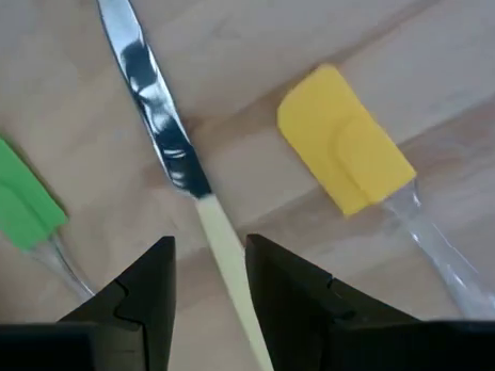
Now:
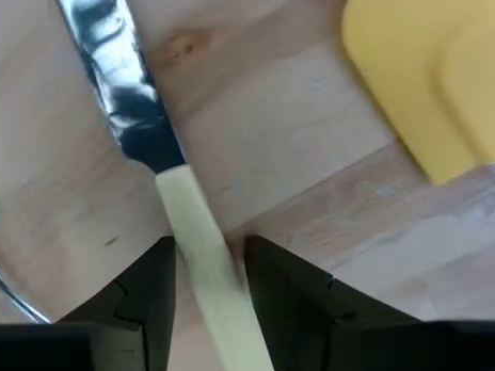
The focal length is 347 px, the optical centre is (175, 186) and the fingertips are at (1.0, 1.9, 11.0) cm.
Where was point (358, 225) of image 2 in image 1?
[302, 239]
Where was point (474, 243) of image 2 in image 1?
[381, 255]
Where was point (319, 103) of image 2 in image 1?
[271, 161]
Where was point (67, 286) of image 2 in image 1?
[108, 272]
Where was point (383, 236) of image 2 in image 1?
[321, 248]
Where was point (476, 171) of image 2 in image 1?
[370, 208]
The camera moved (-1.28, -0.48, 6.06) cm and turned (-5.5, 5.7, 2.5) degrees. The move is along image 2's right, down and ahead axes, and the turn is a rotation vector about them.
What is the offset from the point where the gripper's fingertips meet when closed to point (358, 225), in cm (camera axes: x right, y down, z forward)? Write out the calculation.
In image 1: (302, 239)
Lens distortion: small
Corrected for the turn = (302, 239) rotated by (5.5, -5.7, -2.5) degrees = (265, 200)
Parallax in x = 265 - 358 = -93 px
Pixels from centre = 265 - 175 = 90 px
Depth = (focal length * move right - pixels from centre * move ahead) / parallax = (347 * (-1.28) - 90 * 6.06) / (-93) = (-444.16 - 545.4) / (-93) = -989.56 / (-93) = 10.6 cm
Right of the camera = (x - centre x) * depth / focal length = (358 - 175) * 10.6 / 347 = 5.6 cm
Down from the camera = (y - centre y) * depth / focal length = (225 - 186) * 10.6 / 347 = 1.2 cm
From the fingertips = (right, down, depth) - fingertips = (5.6, 1.2, 10.6) - (1.0, 1.9, 11.0) = (4.6, -0.7, -0.4) cm
Would closing now pinch that exact spot? maybe
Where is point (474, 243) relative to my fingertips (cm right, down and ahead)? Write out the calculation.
In image 1: (381, 255)
Lens distortion: small
Corrected for the turn = (381, 255) rotated by (5.5, -5.7, -2.5) degrees = (336, 211)
Parallax in x = 336 - 474 = -138 px
Pixels from centre = 336 - 175 = 161 px
Depth = (focal length * move right - pixels from centre * move ahead) / parallax = (347 * (-1.28) - 161 * 6.06) / (-138) = (-444.16 - 975.66) / (-138) = -1419.82 / (-138) = 10.3 cm
Right of the camera = (x - centre x) * depth / focal length = (474 - 175) * 10.3 / 347 = 8.9 cm
Down from the camera = (y - centre y) * depth / focal length = (243 - 186) * 10.3 / 347 = 1.7 cm
From the fingertips = (right, down, depth) - fingertips = (8.9, 1.7, 10.3) - (1.0, 1.9, 11.0) = (7.9, -0.2, -0.7) cm
Would closing now pinch that exact spot? no
